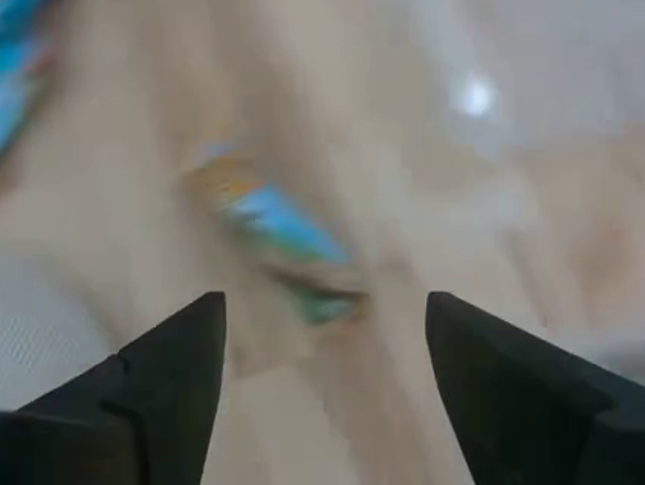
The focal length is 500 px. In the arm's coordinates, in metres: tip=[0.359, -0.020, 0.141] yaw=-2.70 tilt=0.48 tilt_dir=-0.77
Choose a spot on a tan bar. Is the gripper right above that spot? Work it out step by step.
Tan bar: at (275, 244)
Where the gripper would land: (354, 288)
Gap right in the picture ≈ -0.037 m
Gap up in the picture ≈ 0.022 m
Picture right, in the arm's axes = (cos(yaw), sin(yaw)) = (cos(-2.70), sin(-2.70)) = (-0.904, -0.427)
Picture up, in the arm's axes = (-sin(yaw), cos(yaw)) = (0.427, -0.904)
Move = gap right × picture right + gap up × picture up = -0.037 × (-0.904, -0.427) + 0.022 × (0.427, -0.904) = (0.043, -0.004) m
New position = tip + move = (0.359, -0.020) + (0.043, -0.004) = (0.402, -0.024) m
Length of the move = √(0.043² + (-0.004)²) = 0.043 m
Lined up (within 0.02 m)? 0.043 ≥ 0.02, so no
